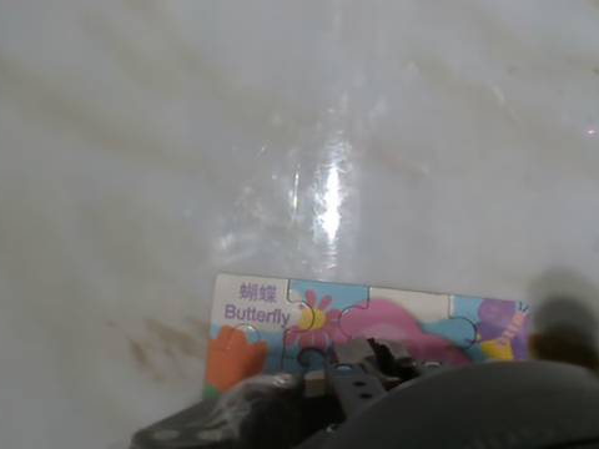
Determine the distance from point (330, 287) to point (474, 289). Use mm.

56

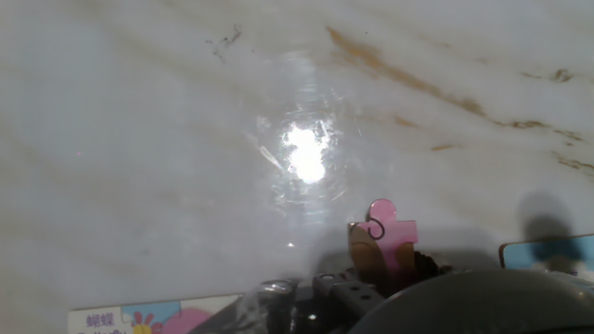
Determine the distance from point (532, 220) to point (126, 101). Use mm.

229

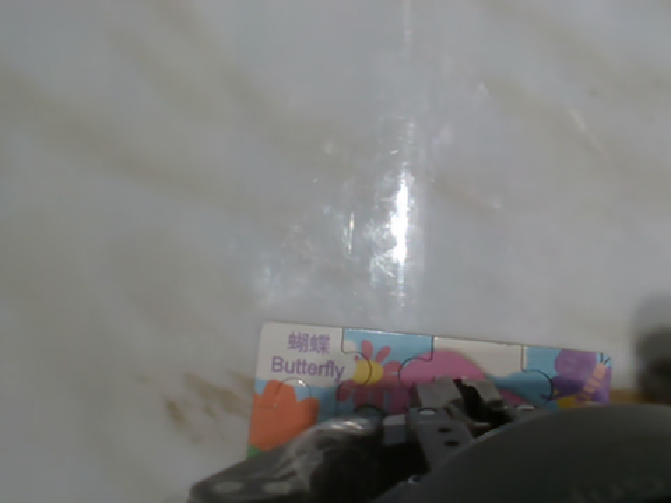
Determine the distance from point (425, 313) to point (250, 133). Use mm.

90

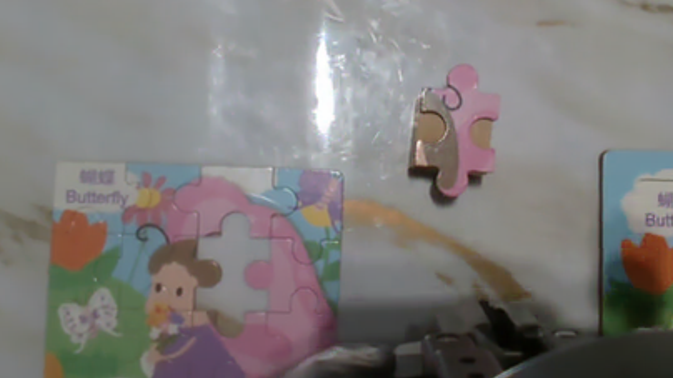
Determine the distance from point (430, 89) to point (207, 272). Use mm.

120

